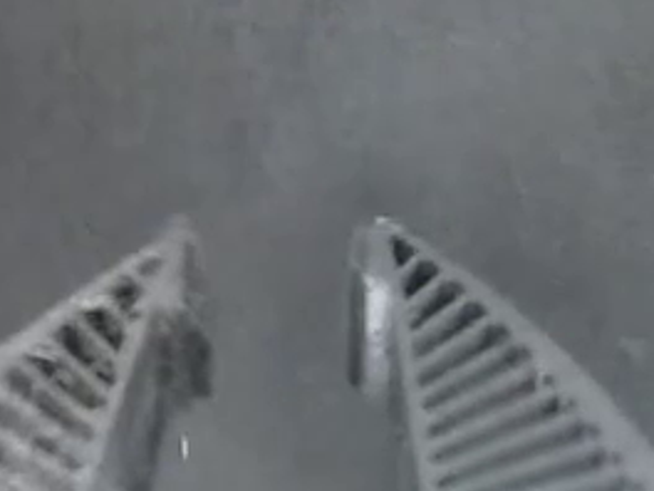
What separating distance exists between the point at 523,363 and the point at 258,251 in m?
0.064

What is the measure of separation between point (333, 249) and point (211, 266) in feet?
0.059

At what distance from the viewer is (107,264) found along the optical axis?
16.5 cm

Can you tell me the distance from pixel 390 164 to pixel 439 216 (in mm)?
11

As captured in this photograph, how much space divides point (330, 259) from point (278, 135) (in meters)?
0.021

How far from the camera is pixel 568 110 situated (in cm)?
17.4

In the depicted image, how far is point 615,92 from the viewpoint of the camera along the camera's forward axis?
0.175 m

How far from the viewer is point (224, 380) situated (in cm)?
16.3

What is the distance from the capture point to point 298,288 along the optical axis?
0.545 feet

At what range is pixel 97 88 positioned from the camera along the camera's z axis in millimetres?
171

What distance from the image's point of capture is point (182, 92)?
0.562 ft

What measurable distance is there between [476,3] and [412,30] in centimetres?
1.1

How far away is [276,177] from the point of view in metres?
0.169

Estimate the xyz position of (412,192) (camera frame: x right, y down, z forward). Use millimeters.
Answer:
(13, -8, 170)

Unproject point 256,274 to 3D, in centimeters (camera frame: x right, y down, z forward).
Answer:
(-1.0, 0.4, 16.6)

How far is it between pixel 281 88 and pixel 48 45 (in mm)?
37

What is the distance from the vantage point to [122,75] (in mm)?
171

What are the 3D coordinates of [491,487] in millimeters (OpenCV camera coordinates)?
(14, 20, 97)
